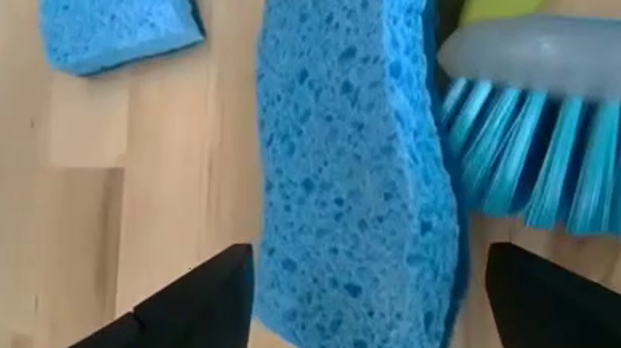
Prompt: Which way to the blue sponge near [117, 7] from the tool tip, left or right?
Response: left

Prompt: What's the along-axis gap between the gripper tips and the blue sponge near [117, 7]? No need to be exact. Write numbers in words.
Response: ten centimetres

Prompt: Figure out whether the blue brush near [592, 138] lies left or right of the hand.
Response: right

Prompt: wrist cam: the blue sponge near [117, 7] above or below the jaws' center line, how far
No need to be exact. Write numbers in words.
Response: five centimetres up

